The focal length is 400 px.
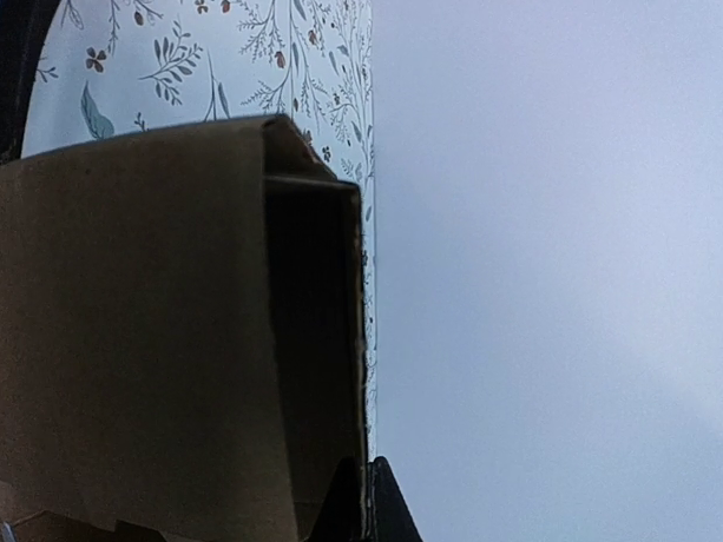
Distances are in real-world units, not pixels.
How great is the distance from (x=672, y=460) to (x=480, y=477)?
0.279 m

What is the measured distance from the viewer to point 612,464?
0.423m

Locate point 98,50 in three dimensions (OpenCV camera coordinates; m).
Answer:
(-0.121, -0.102, 0.138)

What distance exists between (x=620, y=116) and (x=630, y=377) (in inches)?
12.90

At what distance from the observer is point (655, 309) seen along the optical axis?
0.403 metres

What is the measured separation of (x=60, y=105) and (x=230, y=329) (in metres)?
0.155

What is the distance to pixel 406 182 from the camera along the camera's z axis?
0.499 metres

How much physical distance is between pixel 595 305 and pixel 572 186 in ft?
0.481

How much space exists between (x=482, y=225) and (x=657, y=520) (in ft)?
1.674

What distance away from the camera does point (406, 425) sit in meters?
0.514

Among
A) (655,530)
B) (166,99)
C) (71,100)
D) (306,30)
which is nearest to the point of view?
(71,100)

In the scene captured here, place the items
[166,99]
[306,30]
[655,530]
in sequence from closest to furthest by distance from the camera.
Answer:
[166,99]
[306,30]
[655,530]

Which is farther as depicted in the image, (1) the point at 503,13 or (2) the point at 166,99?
(1) the point at 503,13

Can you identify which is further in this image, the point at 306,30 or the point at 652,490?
the point at 652,490

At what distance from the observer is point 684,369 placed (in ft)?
1.277

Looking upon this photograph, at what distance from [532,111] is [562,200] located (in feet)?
0.386

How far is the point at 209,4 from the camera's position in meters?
0.205

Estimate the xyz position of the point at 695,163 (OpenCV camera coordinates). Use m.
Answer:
(0.422, -0.134, 0.373)

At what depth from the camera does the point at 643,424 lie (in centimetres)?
40.9

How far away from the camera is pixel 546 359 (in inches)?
17.81

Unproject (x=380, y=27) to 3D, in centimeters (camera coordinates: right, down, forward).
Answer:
(2.7, -34.3, 49.6)

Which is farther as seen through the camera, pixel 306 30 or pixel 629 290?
pixel 629 290

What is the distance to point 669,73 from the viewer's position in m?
0.373
